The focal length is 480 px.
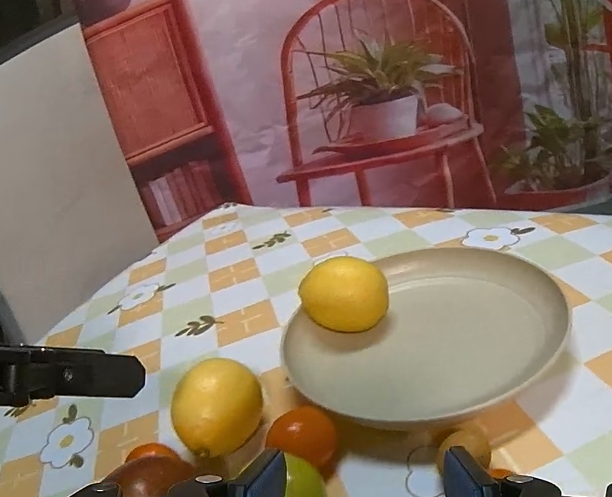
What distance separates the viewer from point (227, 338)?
0.410 metres

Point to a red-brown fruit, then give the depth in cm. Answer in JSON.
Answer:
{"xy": [148, 477], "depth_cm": 19.7}

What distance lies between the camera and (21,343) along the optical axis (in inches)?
51.71

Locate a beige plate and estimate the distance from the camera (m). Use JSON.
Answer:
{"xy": [452, 358], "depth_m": 0.299}

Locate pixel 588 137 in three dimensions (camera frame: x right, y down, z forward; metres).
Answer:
(0.693, -0.313, 1.056)

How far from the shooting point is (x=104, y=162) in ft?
3.930

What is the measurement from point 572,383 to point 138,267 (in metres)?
0.557

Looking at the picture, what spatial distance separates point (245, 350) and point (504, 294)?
0.687 feet

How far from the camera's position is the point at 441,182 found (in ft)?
3.457

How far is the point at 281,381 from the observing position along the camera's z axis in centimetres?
33.5

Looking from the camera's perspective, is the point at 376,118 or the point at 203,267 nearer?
the point at 203,267

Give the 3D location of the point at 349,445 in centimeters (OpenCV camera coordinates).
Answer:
(2.4, 11.3, 26.1)

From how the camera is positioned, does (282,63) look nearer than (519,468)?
No

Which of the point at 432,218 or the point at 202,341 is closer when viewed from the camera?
the point at 202,341

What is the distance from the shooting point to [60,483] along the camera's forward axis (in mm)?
295

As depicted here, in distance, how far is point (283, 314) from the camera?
0.420m

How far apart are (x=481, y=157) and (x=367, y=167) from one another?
0.268 m

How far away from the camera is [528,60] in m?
0.973

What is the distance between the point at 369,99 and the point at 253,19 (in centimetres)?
28.8
